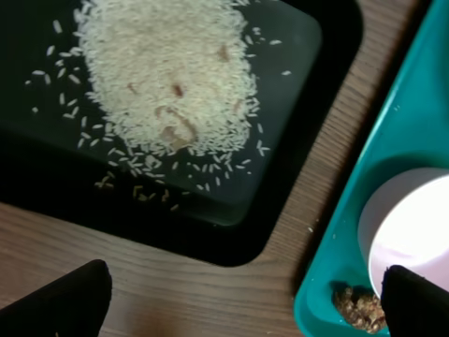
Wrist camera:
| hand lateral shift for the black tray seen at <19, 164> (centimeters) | 15.8 left |
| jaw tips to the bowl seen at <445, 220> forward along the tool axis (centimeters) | 13.7 |
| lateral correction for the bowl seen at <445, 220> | right |
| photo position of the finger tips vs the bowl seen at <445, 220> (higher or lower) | lower |
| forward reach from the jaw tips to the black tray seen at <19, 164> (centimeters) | 11.8 |
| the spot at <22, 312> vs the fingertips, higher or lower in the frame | lower |
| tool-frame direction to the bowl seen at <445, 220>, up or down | down |
